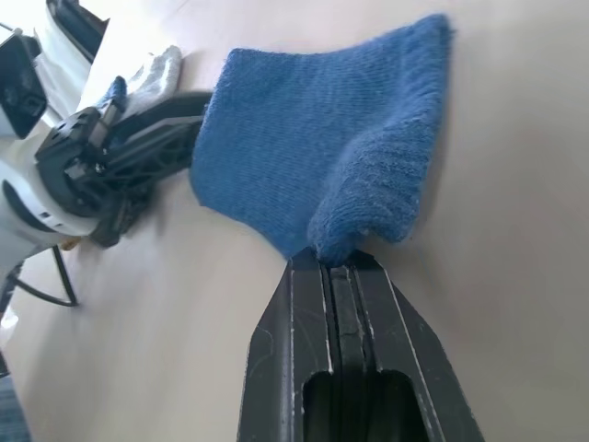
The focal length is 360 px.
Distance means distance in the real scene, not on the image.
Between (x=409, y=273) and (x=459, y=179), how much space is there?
29mm

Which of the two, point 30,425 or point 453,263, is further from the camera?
point 30,425

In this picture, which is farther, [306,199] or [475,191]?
[306,199]

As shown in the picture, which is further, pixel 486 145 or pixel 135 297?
pixel 135 297

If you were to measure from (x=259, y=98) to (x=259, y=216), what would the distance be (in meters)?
0.05

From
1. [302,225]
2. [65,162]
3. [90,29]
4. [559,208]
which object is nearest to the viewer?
[559,208]

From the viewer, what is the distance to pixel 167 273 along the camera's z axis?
205 mm

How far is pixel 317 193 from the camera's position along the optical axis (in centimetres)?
12.2

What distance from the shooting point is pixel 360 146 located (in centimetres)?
9.9

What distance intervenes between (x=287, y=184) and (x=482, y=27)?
7.9 centimetres

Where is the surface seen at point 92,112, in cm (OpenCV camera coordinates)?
(-11.0, -6.0, 20.1)

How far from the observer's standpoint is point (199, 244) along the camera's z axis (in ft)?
0.62

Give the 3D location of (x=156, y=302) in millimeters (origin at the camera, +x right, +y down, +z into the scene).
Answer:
(-75, 46, 205)

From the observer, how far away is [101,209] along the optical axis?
8.15 inches

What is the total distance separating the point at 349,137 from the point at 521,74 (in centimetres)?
5.0

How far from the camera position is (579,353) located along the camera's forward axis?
0.238 ft

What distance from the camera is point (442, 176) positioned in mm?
100

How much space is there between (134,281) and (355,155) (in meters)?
0.19

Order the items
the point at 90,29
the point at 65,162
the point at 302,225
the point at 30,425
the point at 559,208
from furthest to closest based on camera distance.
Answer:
the point at 90,29 → the point at 30,425 → the point at 65,162 → the point at 302,225 → the point at 559,208

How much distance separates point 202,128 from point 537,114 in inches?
5.05

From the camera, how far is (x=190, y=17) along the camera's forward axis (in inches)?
12.46

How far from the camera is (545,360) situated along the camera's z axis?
7.6cm

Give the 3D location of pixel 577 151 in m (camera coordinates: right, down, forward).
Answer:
(0.067, -0.016, 0.083)
